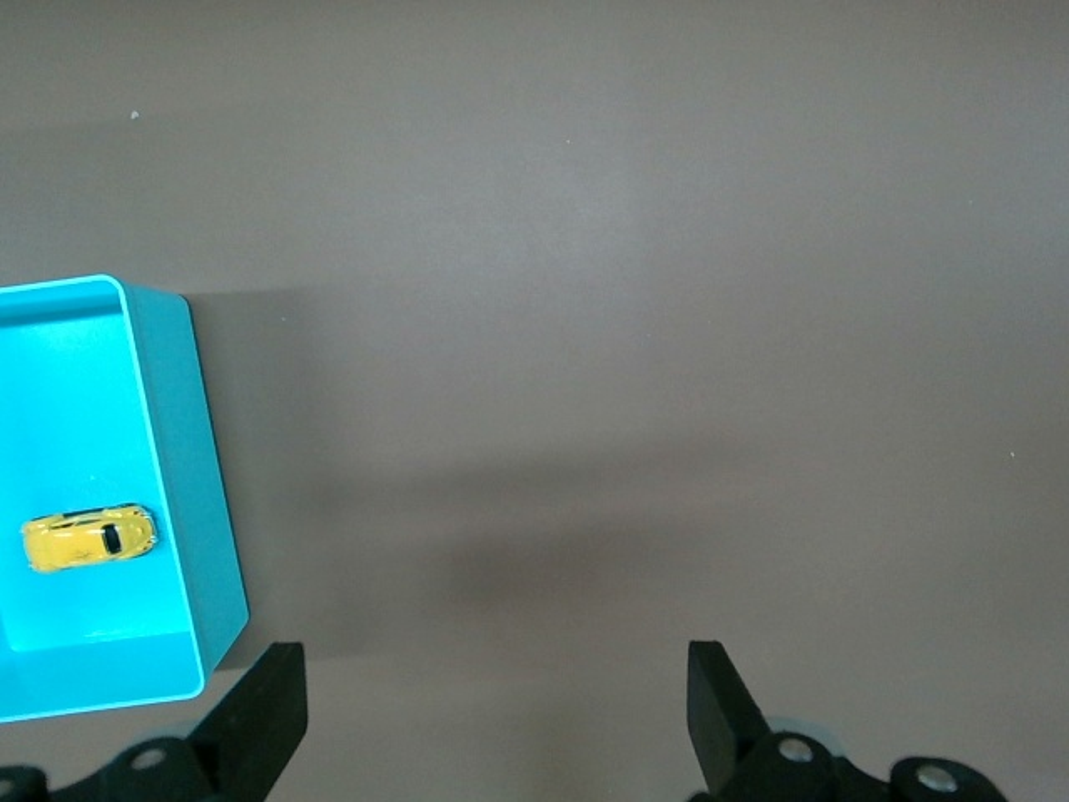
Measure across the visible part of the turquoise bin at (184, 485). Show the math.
Physical size ≈ 32.3 cm
Edge pixels: (125, 284), (125, 707)
Size in pixels = 707 - 284 = 423 px
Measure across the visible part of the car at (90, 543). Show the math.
Physical size ≈ 4.6 cm
Edge pixels: (85, 511), (94, 563)
Size in pixels = sqrt((94 - 85)^2 + (563 - 511)^2) = 53 px
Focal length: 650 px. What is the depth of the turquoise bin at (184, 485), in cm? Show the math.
Distance from the camera = focal length * physical size / size in pixels = 650 * 32.3 / 423 = 49.6 cm
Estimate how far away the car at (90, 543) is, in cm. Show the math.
Distance from the camera = focal length * physical size / size in pixels = 650 * 4.6 / 53 = 56.4 cm
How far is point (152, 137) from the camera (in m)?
0.528
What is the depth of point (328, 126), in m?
0.528
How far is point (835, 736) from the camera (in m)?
0.618
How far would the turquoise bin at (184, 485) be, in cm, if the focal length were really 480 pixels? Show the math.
Distance from the camera = focal length * physical size / size in pixels = 480 * 32.3 / 423 = 36.7 cm
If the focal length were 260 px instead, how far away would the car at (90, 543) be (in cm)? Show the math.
Distance from the camera = focal length * physical size / size in pixels = 260 * 4.6 / 53 = 22.6 cm
